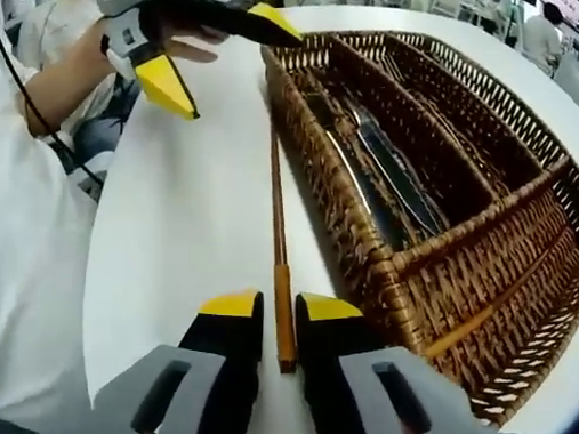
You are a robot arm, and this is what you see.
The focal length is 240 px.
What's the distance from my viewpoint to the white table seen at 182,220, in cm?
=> The depth is 15.8 cm.
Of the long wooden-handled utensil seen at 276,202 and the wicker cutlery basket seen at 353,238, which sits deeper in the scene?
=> The farther one is the long wooden-handled utensil.
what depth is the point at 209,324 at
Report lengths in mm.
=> That's 80 mm.
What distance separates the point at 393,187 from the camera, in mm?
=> I'd estimate 156 mm.
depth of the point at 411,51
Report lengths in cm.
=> It's 20.2 cm away.
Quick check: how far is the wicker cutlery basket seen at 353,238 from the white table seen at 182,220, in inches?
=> Just about 4.6 in.
